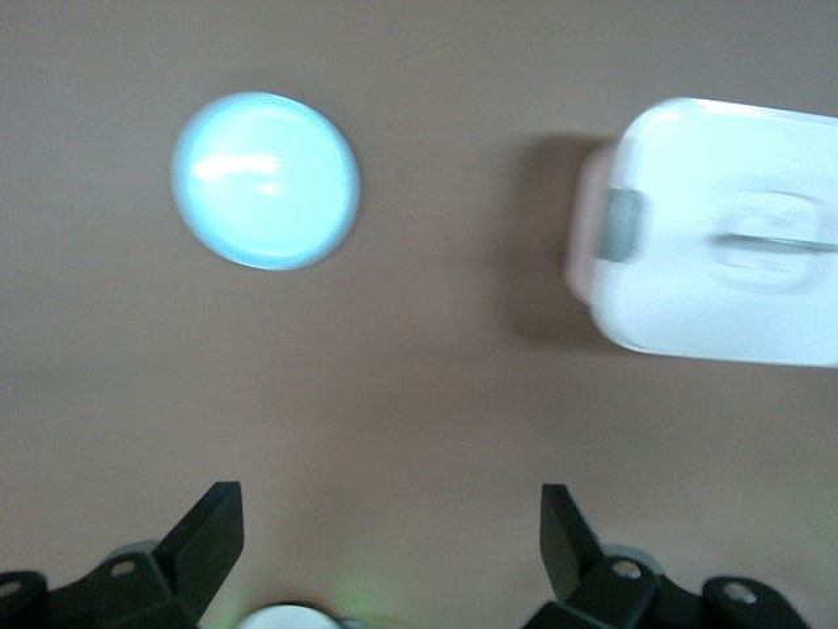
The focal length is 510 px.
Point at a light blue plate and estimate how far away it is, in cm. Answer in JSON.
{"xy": [266, 182], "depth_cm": 55.7}
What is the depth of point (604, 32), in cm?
56.6
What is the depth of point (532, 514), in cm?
70.8
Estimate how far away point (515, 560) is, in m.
0.724
